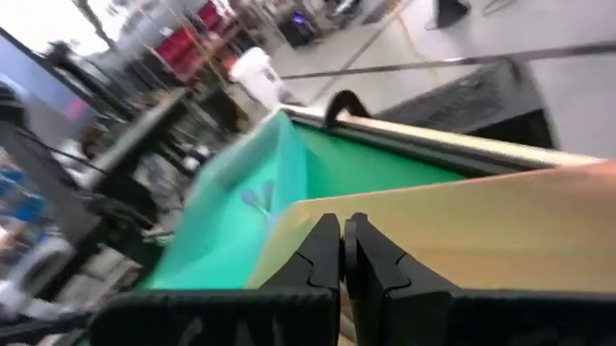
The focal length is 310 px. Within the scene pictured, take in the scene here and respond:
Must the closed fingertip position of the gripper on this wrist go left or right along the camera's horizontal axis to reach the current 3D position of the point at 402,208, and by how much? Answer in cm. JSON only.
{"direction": "right", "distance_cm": 6.0}

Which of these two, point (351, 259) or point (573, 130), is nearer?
point (351, 259)

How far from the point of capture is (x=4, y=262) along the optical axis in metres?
2.40

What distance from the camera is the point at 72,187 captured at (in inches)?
20.09

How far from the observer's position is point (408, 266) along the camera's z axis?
0.07 meters

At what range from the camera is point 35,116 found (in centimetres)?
77.6

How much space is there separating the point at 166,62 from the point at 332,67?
2.38 m

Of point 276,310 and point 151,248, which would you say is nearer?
point 276,310

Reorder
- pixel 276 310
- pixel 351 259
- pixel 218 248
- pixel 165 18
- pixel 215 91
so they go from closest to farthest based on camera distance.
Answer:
pixel 276 310 < pixel 351 259 < pixel 218 248 < pixel 215 91 < pixel 165 18

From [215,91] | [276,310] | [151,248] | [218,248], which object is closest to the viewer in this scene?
[276,310]

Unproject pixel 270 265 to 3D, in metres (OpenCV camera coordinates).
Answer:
(-0.035, 0.079, 0.270)

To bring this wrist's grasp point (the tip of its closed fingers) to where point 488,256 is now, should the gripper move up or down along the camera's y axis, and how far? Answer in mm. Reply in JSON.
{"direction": "down", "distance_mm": 41}

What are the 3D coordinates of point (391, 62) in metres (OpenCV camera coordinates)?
(0.673, -0.940, 2.607)

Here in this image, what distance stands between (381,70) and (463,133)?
6.978 feet

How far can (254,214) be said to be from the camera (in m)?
0.47

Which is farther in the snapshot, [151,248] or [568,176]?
[151,248]

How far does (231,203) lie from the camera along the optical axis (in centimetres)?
54.1

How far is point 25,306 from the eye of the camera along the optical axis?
0.76m

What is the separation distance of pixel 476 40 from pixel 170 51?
3772mm

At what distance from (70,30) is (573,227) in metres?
4.64

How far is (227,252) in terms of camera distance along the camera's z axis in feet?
1.10

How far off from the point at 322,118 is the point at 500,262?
34.1 centimetres

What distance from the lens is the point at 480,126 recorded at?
683 mm

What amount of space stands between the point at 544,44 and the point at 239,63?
108.56 inches

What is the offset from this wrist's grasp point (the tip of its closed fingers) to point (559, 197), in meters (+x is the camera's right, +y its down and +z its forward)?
(0.129, -0.006, 0.064)

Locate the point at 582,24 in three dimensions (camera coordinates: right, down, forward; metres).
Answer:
(1.381, -0.766, 1.572)

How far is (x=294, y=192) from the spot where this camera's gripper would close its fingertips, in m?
0.27
